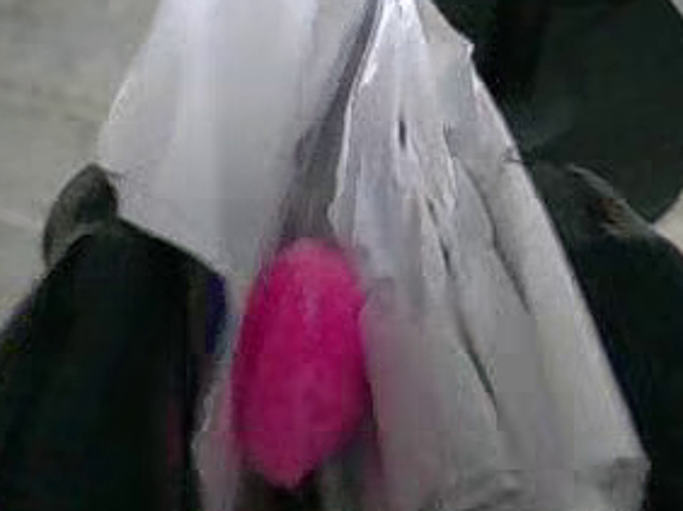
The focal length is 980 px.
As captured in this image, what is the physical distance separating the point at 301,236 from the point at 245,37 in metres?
0.02

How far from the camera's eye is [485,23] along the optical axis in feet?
2.39

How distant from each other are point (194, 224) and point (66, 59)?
74.2 cm

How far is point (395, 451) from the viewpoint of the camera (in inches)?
2.94

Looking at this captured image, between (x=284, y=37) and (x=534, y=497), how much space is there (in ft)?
0.14

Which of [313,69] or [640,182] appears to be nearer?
[313,69]

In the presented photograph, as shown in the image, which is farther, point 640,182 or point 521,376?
point 640,182

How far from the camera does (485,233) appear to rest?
3.05 inches

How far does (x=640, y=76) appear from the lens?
0.72m

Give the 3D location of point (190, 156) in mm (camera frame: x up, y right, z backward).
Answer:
(8, -12, -77)

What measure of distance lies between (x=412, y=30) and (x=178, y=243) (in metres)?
0.03

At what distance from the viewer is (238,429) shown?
0.08 metres

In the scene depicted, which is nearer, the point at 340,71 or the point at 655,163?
the point at 340,71

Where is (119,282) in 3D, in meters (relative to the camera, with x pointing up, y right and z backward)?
(-0.002, -0.016, -0.068)

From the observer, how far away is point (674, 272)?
0.07 m

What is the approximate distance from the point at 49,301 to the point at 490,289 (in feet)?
0.10

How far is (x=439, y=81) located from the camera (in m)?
0.09

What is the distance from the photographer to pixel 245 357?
3.09 inches

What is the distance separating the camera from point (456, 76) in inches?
3.40

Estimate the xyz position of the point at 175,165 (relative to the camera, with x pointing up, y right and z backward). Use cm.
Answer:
(0.7, -1.3, -7.7)
